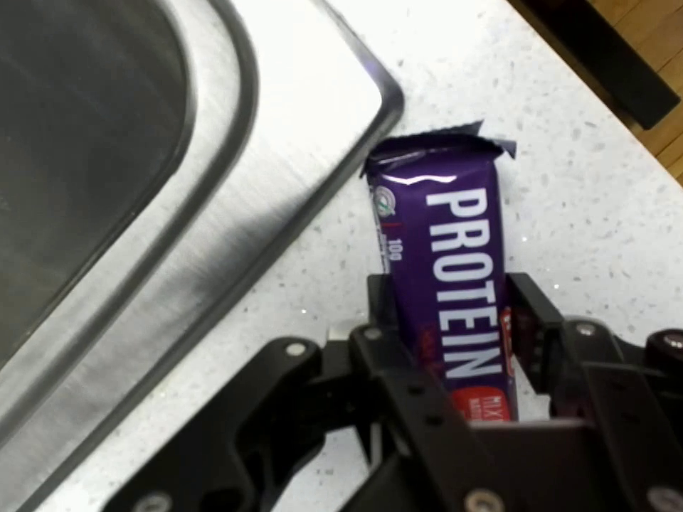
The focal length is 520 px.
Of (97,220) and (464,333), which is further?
(97,220)

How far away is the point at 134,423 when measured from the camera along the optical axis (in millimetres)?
215

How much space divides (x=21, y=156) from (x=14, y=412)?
183 millimetres

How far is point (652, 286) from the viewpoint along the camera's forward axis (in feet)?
0.580

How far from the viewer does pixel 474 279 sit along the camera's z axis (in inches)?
5.82

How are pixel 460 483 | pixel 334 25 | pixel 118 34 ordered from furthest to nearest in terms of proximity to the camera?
pixel 118 34 > pixel 334 25 > pixel 460 483

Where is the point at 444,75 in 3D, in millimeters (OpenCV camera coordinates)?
(34, -61, 172)

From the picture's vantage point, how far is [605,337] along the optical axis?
0.120 meters

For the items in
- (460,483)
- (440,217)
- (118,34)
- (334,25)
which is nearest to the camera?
(460,483)

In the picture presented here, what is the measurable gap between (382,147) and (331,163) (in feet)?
0.103

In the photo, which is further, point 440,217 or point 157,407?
point 157,407

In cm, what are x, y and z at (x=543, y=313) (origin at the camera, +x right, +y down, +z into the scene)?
(5.4, 1.6, 13.8)

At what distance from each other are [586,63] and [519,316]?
2.887 ft

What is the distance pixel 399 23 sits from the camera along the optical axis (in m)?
0.171

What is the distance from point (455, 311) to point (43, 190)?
0.296 metres

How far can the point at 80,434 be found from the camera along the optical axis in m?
0.215

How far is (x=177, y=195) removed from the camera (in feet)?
0.636

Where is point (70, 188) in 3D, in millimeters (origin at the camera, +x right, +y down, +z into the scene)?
(-171, -43, 332)

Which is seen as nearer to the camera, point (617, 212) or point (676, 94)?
point (617, 212)

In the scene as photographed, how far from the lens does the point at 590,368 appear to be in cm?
10.1

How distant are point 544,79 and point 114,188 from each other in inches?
10.37

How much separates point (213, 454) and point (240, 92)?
0.132m

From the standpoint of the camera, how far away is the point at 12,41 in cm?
31.7
